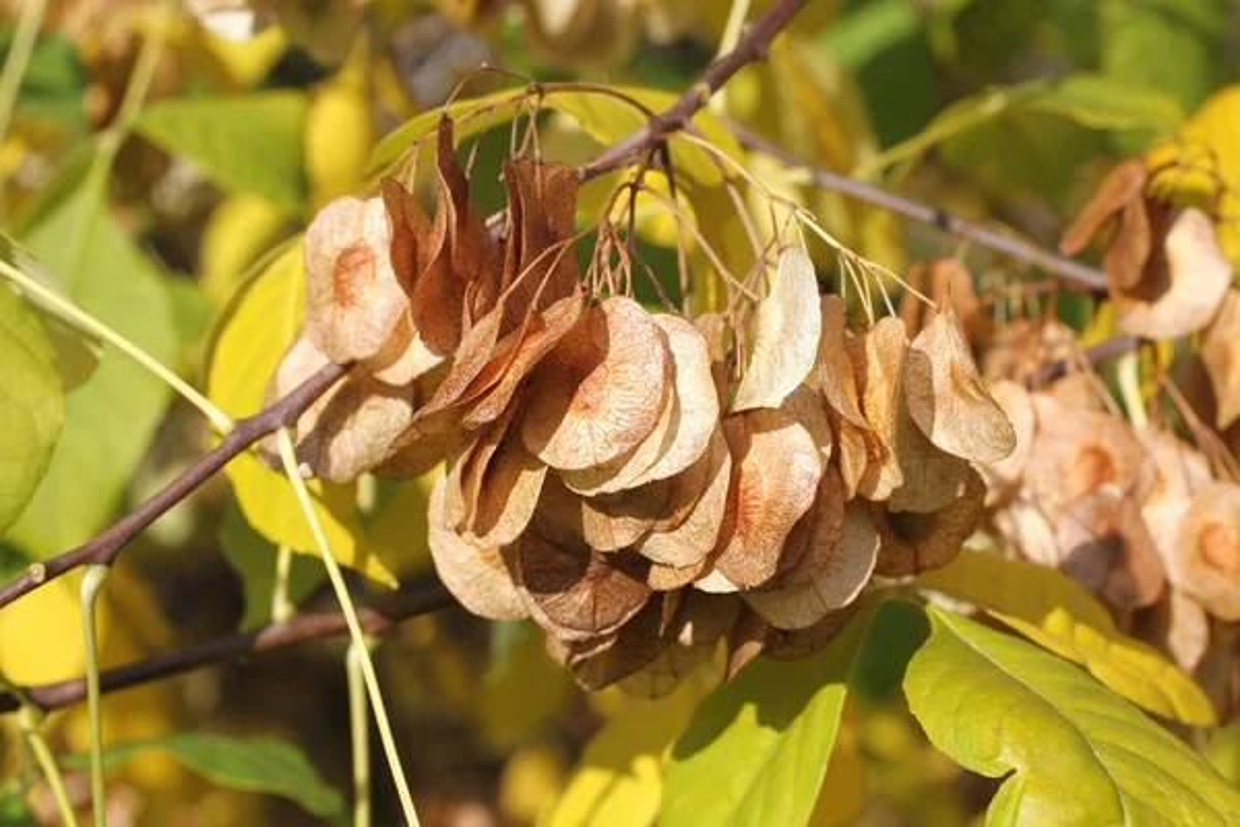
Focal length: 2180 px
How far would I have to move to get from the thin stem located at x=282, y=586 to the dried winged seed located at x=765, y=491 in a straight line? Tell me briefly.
91mm
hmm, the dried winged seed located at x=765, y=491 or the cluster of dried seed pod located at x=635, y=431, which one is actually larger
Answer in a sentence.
That's the cluster of dried seed pod.
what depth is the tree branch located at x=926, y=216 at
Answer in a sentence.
The depth is 336mm.
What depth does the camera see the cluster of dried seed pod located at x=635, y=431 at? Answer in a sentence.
Its depth is about 234mm.
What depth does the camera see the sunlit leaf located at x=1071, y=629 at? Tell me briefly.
Somewhere near 285mm.
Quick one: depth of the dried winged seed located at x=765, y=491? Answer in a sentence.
Its depth is about 242mm.
